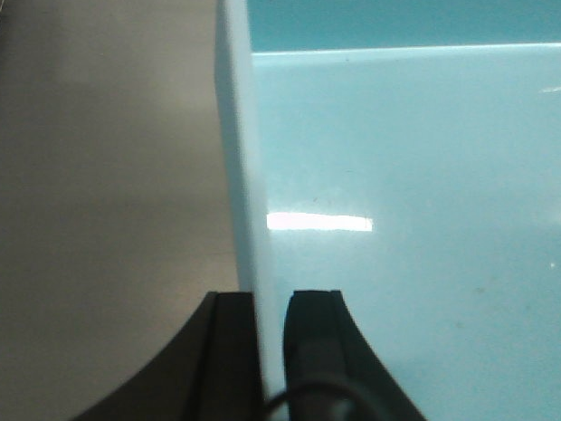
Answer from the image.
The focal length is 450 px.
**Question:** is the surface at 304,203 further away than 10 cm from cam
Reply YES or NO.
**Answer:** YES.

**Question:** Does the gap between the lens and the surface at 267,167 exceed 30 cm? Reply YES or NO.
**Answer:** NO.

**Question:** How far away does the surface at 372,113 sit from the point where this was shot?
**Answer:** 20.2 cm.

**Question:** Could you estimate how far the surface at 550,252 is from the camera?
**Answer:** 20.5 cm.

